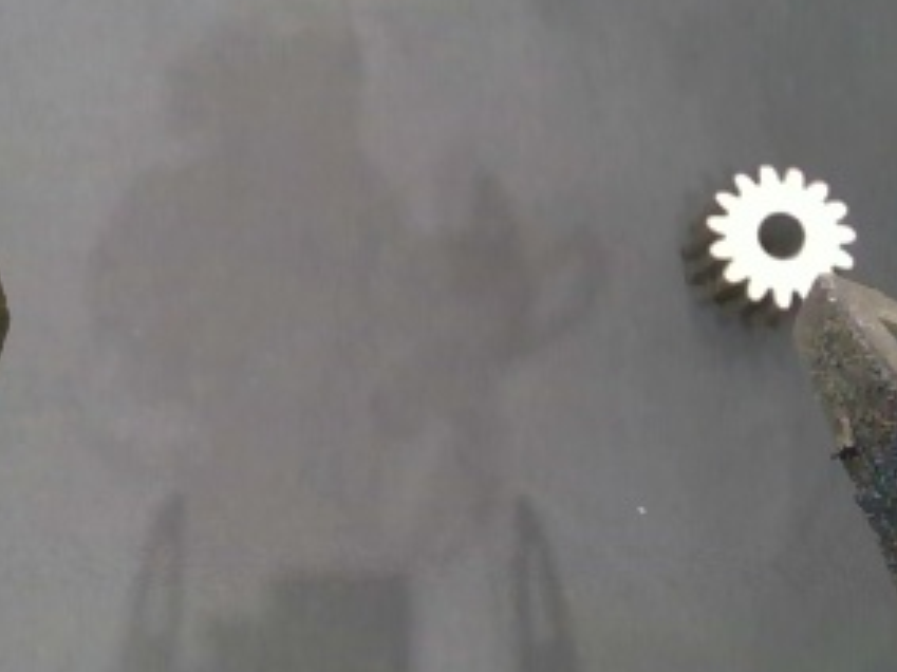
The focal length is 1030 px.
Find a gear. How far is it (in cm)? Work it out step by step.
Location: (771, 239)
Edges: (715, 298), (825, 189)
Apparent size = √((825 - 715)² + (298 - 189)²) = 155 px
Physical size ≈ 4.5 cm
Depth = focal length × physical size / apparent size = 1030 × 4.5 / 155 = 29.9 cm
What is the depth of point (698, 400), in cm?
31.3
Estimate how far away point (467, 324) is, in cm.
31.8
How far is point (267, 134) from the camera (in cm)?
33.1
